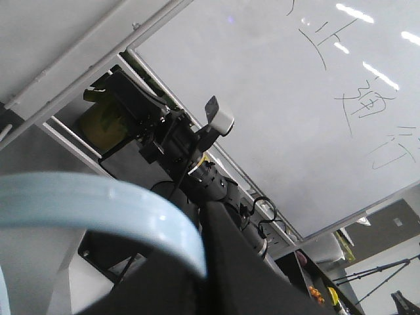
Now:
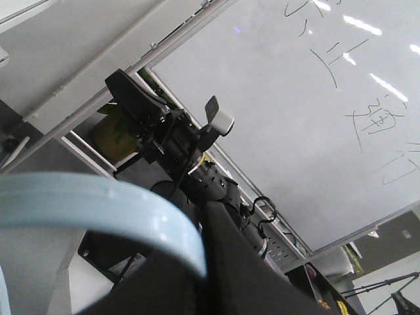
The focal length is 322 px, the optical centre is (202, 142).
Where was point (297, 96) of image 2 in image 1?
[286, 79]
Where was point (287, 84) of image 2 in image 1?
[276, 66]
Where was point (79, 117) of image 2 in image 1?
[61, 101]
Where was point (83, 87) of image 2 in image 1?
[66, 72]
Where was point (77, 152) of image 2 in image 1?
[60, 139]
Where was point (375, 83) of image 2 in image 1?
[365, 64]
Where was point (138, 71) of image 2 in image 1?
[120, 53]
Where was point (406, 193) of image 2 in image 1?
[396, 178]
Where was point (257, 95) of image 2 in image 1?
[245, 78]
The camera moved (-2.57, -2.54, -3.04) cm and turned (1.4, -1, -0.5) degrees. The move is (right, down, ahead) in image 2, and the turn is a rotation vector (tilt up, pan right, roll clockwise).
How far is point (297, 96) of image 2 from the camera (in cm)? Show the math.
Match in image 1: (286, 79)
Lens distortion: small
With the camera's turn undone = (286, 79) rotated by (-1.4, 1, 0.5) degrees = (292, 88)
Parallax in y = 88 - 96 = -8 px, too small to triangulate
Depth ≈ 111.4 cm
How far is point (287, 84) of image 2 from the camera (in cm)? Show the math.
Match in image 1: (276, 66)
Lens distortion: small
With the camera's turn undone = (276, 66) rotated by (-1.4, 1, 0.5) degrees = (282, 75)
Parallax in y = 75 - 84 = -9 px, too small to triangulate
Depth ≈ 109.1 cm
